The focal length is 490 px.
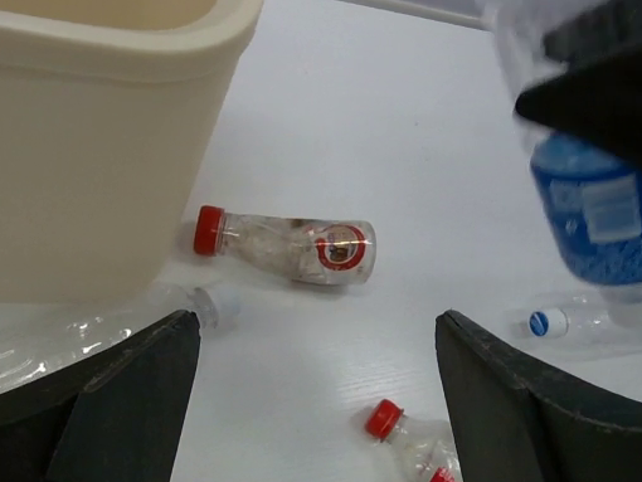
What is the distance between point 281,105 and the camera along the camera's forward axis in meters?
0.520

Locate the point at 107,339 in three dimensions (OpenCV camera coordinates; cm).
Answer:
(-15.4, 7.1, 35.6)

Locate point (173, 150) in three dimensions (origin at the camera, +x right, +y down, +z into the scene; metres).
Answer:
(-0.065, -0.040, 0.222)

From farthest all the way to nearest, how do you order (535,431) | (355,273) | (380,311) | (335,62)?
(335,62)
(380,311)
(355,273)
(535,431)

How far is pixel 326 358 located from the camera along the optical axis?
0.410 metres

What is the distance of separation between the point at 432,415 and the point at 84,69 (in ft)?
1.232

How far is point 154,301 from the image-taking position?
1.247ft

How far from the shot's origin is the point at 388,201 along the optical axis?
51.3 cm

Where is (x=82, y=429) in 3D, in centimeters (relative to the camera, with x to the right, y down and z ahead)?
(-4.0, 3.2, 8.2)

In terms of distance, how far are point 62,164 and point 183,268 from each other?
0.203m

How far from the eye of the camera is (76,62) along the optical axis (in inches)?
6.02

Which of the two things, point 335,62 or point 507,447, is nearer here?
point 507,447

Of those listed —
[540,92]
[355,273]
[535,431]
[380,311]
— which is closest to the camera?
[535,431]

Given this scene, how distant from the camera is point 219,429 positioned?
0.355 metres

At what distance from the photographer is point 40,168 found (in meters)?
0.205

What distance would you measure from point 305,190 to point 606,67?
0.326 meters

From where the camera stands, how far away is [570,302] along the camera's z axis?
54.2cm

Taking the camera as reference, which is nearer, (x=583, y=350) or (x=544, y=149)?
(x=544, y=149)

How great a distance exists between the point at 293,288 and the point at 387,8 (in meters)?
0.451

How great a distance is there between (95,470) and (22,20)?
0.402 ft

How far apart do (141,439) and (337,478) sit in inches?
11.87

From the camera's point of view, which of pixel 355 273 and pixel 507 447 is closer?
pixel 507 447

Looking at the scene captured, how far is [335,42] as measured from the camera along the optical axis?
0.599m
